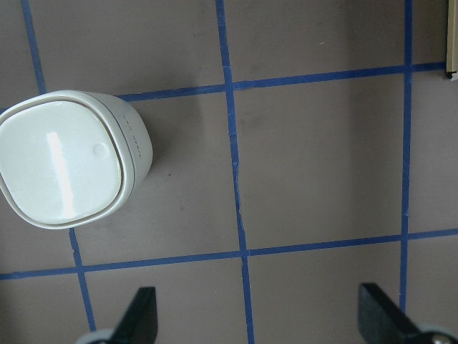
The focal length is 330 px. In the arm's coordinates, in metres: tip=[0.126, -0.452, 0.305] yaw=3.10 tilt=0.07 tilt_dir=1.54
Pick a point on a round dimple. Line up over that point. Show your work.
Round dimple: pixel (101, 152)
Spot straight below the gripper: (239, 177)
Offset right in the picture ≈ -0.134 m
Offset up in the picture ≈ 0.054 m
Picture right, in the arm's axes = (cos(yaw), sin(yaw)) = (cos(3.10), sin(3.10)) = (-0.999, 0.042)
Picture up, in the arm's axes = (-sin(yaw), cos(yaw)) = (-0.042, -0.999)
Move = offset right × picture right + offset up × picture up = -0.134 × (-0.999, 0.042) + 0.054 × (-0.042, -0.999) = (0.132, -0.060) m
New position = tip + move = (0.126, -0.452) + (0.132, -0.060) = (0.258, -0.512) m
Length of the move = √(0.132² + (-0.060)²) = 0.145 m
Lined up before moving (within 0.02 m)? 0.145 ≥ 0.02, so no
